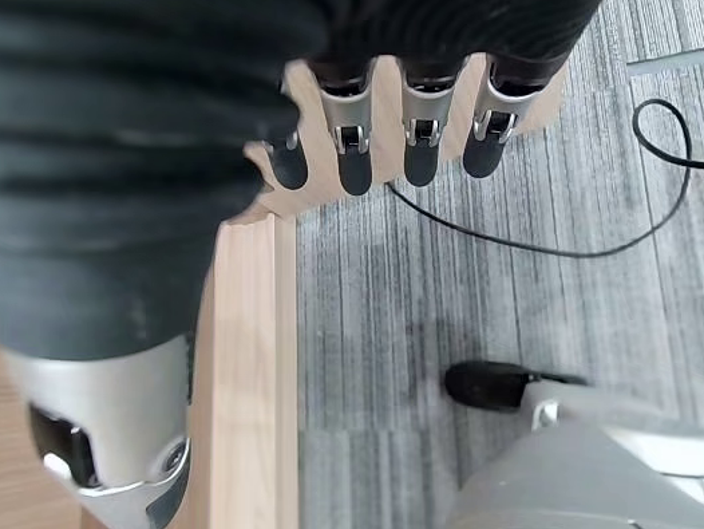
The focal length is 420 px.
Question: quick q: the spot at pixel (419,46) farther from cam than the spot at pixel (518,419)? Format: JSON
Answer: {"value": false}

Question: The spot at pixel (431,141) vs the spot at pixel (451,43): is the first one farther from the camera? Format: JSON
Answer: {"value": true}

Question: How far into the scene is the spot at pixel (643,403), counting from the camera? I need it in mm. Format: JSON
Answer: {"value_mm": 538}

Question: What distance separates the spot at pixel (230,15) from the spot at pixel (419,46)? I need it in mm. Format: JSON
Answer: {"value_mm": 44}

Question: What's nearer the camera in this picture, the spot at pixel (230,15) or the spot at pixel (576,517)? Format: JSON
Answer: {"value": "spot at pixel (230,15)"}

